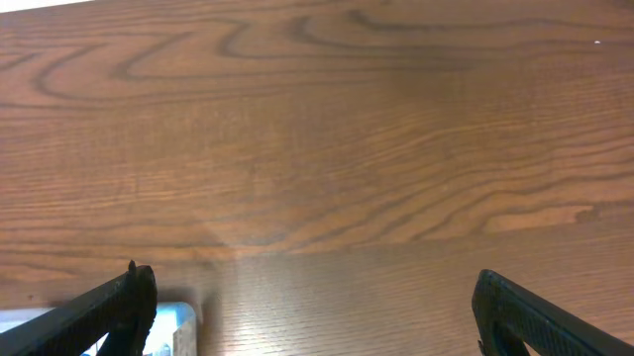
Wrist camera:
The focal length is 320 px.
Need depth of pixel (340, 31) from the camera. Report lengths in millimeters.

393 mm

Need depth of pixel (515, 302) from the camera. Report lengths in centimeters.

7.7 cm

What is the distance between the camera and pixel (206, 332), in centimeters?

35.5 cm

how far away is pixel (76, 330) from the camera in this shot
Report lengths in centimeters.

6.5 cm

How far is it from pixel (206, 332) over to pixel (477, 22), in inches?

19.0 in

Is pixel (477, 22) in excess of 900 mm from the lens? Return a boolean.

False

